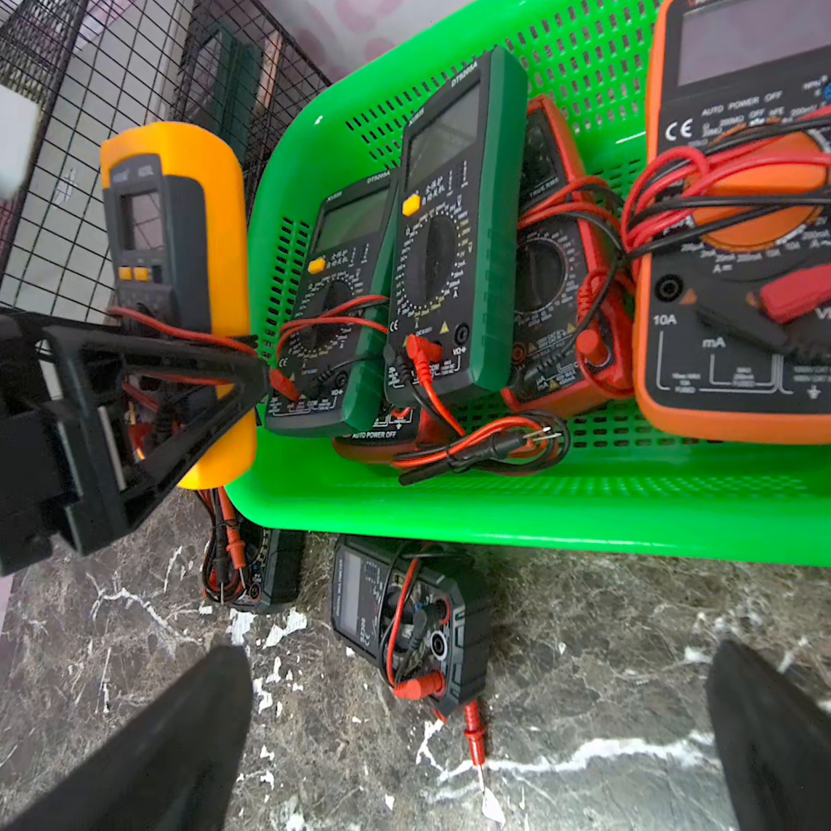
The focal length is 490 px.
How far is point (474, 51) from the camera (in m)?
0.279
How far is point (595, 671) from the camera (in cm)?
25.5
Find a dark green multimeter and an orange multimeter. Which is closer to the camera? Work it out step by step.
Dark green multimeter: pixel (461, 160), depth: about 25.1 cm
Orange multimeter: pixel (776, 38), depth: about 17.7 cm
Comparison: 17.7 < 25.1
Closer to the camera: orange multimeter
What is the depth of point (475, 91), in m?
0.253
